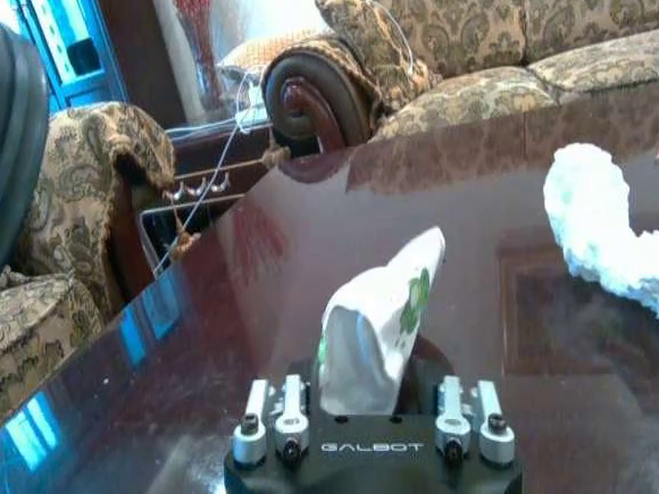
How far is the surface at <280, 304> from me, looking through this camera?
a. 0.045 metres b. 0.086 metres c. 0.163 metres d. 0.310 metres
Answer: d
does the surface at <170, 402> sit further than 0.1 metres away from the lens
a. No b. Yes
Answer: b
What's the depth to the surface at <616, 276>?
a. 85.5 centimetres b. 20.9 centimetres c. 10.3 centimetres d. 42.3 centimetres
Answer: b
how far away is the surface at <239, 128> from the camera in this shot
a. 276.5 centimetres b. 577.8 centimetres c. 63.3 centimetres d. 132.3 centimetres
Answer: d
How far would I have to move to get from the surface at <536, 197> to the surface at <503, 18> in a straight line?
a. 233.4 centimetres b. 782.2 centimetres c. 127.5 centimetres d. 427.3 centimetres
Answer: c
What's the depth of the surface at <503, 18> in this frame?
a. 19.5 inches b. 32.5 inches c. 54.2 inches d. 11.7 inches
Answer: c
